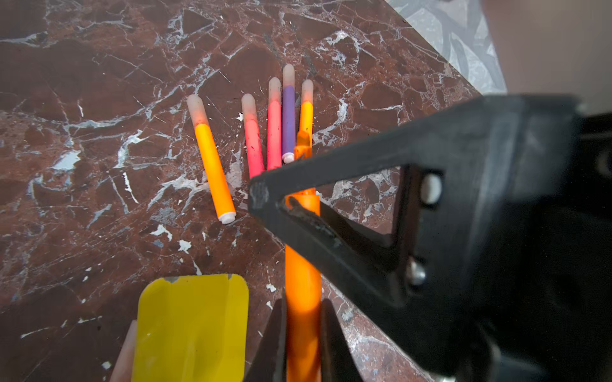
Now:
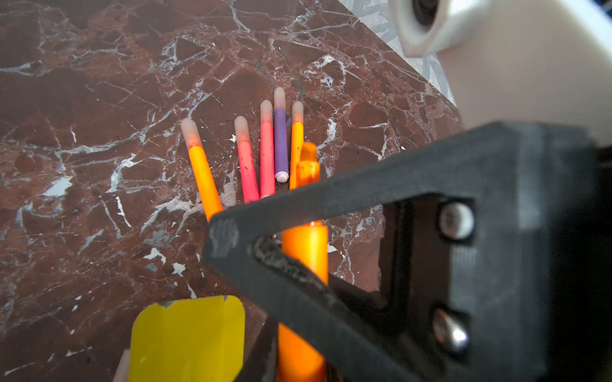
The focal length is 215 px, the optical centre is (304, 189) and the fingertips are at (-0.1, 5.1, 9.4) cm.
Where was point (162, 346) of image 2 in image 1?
[168, 319]
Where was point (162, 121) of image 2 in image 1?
[168, 97]
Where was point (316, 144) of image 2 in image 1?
[326, 125]
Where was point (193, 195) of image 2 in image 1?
[199, 173]
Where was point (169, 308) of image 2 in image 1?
[175, 283]
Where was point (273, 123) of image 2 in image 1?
[282, 102]
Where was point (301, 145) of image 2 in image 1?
[309, 126]
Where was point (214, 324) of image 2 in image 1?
[218, 300]
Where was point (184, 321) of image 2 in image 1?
[190, 296]
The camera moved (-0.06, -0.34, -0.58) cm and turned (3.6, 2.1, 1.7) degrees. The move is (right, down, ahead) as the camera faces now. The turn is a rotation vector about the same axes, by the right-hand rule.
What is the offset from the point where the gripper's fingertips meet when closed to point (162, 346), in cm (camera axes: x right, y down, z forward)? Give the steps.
Match in image 1: (168, 319)
Lens distortion: small
Corrected for the turn = (168, 319) rotated by (-3.6, -2.1, -1.7) degrees = (155, 346)
Disparity in x = 155 − 162 = -7 px, too small to triangulate
Estimated depth ≈ 14.7 cm
Right of the camera ≈ -9.8 cm
Down from the camera ≈ 10.0 cm
From the fingertips = (right, down, depth) − fingertips = (-9.8, 10.0, 14.7) − (-0.1, 5.1, 9.4) = (-9.7, 4.9, 5.3) cm
Would the fingertips close on that exact spot? no
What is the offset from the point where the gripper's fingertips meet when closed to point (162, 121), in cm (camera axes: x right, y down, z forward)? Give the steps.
Match in image 1: (168, 97)
Lens distortion: small
Corrected for the turn = (168, 97) rotated by (-3.6, -2.1, -1.7) degrees = (158, 115)
Disparity in y = 115 − 121 = -6 px, too small to triangulate
Estimated depth ≈ 24.2 cm
Right of the camera ≈ -16.0 cm
Down from the camera ≈ -7.3 cm
From the fingertips = (right, down, depth) − fingertips = (-16.0, -7.3, 24.2) − (-0.1, 5.1, 9.4) = (-15.9, -12.4, 14.8) cm
Would the fingertips close on that exact spot? no
